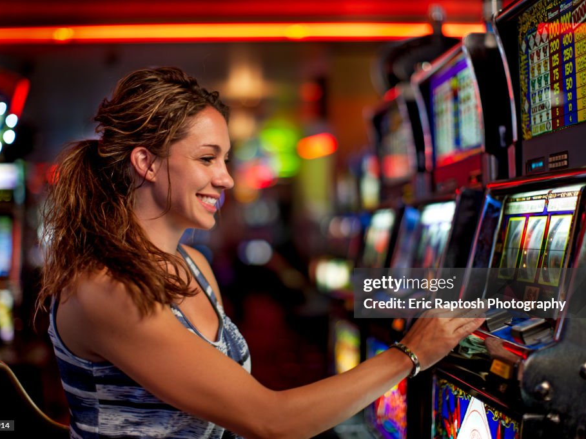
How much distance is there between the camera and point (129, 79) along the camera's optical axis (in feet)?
5.01

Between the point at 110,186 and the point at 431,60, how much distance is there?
7.55 ft

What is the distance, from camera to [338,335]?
133 inches

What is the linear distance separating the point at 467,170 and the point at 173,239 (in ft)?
4.30

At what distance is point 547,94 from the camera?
1.78m

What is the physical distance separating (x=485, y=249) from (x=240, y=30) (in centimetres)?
390

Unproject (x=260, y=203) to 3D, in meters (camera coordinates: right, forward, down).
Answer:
(-1.05, 20.15, -0.51)

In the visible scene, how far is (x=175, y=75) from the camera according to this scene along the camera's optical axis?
1.56 metres

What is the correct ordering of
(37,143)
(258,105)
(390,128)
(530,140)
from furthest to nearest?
(258,105) > (37,143) > (390,128) > (530,140)

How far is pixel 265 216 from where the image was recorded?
64.8ft

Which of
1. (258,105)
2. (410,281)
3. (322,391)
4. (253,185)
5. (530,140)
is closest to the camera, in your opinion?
(322,391)

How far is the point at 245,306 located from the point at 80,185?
29.0ft

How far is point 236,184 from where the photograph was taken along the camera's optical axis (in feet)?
54.6

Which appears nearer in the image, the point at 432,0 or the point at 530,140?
the point at 530,140

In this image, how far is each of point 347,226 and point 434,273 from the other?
458 cm

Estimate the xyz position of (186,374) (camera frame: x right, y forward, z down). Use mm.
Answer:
(-217, 1267, 318)

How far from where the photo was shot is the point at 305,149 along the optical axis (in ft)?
37.5

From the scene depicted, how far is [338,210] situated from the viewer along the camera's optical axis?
296 inches

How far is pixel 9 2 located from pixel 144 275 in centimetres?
445

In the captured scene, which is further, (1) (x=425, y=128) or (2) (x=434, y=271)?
(1) (x=425, y=128)

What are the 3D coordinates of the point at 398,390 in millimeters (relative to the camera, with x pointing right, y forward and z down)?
(385, 2284, 628)

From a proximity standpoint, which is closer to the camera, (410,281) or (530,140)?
(530,140)

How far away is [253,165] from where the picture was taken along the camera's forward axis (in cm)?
1432
